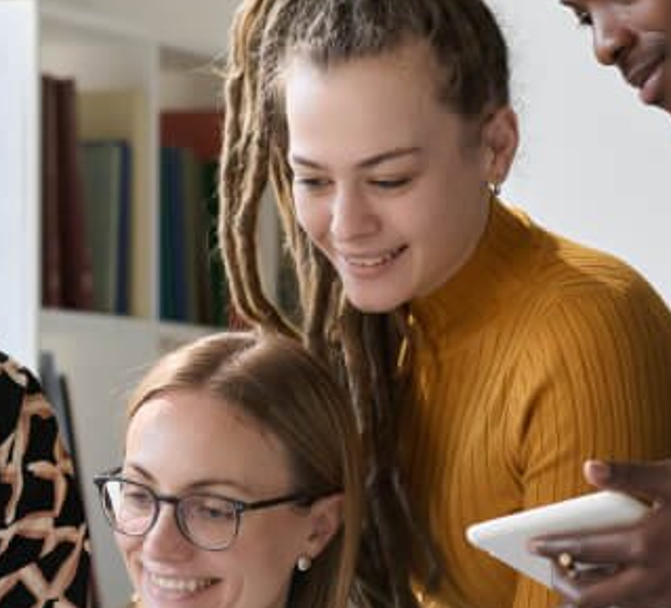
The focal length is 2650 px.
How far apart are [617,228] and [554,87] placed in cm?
23

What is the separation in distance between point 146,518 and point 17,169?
218 cm

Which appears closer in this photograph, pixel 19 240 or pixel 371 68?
pixel 371 68

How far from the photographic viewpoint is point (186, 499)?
6.59 ft

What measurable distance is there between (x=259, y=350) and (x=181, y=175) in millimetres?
2544

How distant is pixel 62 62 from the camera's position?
4467 millimetres

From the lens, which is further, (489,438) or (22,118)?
(22,118)

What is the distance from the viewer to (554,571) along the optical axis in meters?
1.75

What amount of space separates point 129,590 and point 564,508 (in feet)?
9.25

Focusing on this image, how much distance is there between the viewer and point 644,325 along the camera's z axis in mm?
2073

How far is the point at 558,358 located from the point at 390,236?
0.16m

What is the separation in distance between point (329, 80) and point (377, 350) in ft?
0.82

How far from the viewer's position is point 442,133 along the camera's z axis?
6.71ft

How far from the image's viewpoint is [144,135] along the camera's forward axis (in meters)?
4.46

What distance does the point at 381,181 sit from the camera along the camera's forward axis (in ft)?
6.64

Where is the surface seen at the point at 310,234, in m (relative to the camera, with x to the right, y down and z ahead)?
(-0.02, -0.05, 2.07)

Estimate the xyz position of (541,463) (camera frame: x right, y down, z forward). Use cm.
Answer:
(16, 12, 201)

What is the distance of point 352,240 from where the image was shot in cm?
202

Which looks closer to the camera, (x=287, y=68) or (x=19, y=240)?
(x=287, y=68)

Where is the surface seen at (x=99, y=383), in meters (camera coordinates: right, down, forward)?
(-0.39, 0.13, 4.42)

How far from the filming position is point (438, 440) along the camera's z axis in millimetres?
2106
